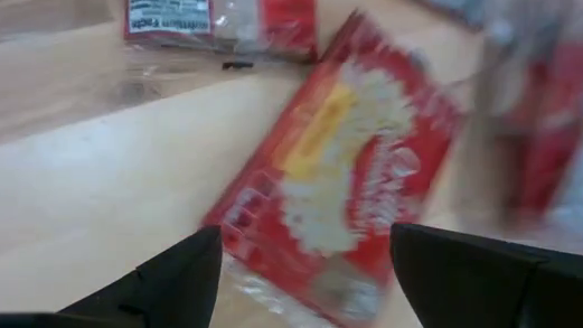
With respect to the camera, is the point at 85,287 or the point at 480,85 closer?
the point at 85,287

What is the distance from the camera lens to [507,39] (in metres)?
0.32

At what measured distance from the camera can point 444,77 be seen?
305 mm

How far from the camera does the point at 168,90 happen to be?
194 mm

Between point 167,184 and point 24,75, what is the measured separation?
0.08m

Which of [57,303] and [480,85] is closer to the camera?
[57,303]

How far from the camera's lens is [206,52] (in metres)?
0.20

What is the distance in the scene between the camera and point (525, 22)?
325 mm

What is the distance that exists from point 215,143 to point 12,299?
0.12 metres

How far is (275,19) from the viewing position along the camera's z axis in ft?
0.73

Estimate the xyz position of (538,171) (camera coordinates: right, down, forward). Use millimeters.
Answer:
(181, 6, 275)

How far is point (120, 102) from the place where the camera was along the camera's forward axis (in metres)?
0.18

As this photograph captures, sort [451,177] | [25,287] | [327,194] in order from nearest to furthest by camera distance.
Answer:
[25,287]
[327,194]
[451,177]

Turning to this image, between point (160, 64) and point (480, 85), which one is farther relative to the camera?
point (480, 85)

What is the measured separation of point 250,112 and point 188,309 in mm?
150

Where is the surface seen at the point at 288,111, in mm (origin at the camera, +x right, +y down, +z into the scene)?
(-2, -30, 210)

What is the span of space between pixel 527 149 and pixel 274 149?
207 mm

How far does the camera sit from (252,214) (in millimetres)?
187

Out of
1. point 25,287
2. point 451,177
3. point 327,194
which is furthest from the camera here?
point 451,177

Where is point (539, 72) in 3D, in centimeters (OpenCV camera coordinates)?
(20.2, -7.5, 30.8)

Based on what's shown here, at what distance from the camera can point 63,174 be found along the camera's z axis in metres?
0.16

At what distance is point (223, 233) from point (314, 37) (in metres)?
0.13

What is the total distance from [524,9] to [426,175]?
0.20 metres
